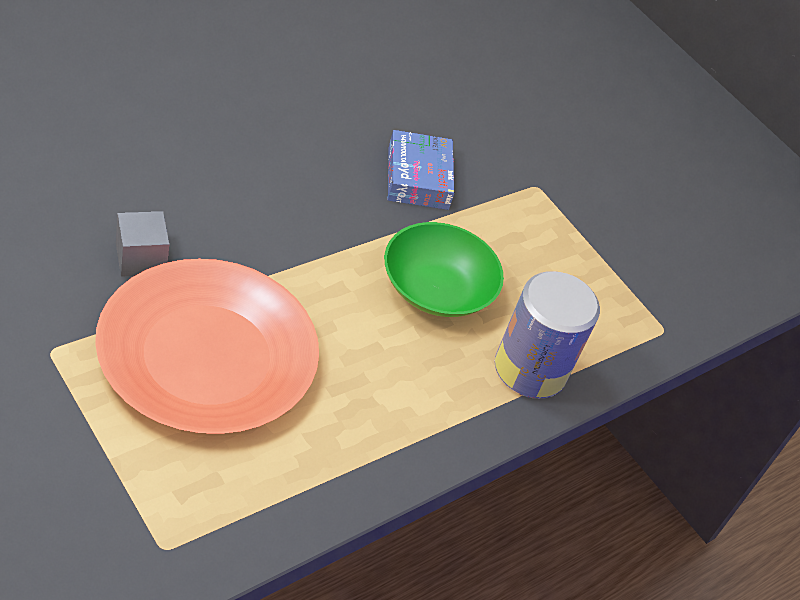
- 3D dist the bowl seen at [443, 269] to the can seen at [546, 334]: 0.6 feet
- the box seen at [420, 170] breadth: 0.2 feet
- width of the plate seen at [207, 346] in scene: 0.7 feet
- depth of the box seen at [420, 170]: 4.6 feet
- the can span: 0.4 feet
